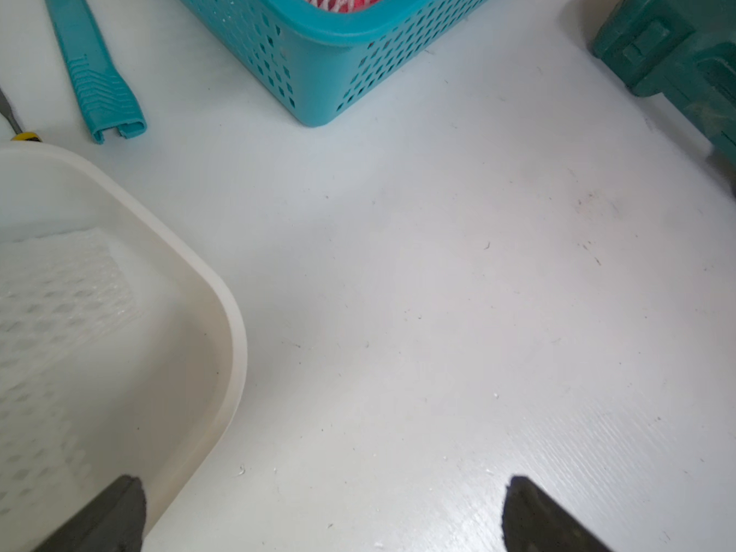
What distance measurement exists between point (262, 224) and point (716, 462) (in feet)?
1.053

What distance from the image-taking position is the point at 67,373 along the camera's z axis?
17.3 centimetres

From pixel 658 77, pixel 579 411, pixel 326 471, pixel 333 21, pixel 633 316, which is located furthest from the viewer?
pixel 658 77

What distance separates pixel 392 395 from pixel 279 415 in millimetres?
66

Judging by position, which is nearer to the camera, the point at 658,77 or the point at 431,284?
the point at 431,284

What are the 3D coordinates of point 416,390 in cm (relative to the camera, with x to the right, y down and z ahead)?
(2.8, 6.4, 22.1)

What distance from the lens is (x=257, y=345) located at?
8.08 inches

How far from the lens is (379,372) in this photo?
0.719 ft

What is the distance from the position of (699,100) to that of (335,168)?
291 mm

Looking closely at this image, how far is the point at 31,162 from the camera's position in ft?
0.482

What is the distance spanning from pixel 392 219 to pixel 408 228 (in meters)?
0.012

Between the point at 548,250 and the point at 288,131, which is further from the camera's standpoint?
the point at 548,250

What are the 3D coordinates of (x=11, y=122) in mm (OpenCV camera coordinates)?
(-224, -91, 206)

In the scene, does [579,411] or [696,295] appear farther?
[696,295]

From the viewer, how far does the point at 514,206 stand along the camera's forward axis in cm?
28.4

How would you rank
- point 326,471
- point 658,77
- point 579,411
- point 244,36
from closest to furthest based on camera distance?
point 326,471
point 244,36
point 579,411
point 658,77

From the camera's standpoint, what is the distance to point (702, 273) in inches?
12.07

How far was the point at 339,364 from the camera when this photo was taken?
214 mm

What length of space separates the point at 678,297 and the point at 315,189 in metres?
0.271

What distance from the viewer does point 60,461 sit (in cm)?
16.1

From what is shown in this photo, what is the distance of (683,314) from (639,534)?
145 mm

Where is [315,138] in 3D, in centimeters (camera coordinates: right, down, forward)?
(-3.8, -9.1, 26.0)

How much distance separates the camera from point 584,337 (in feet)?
0.861
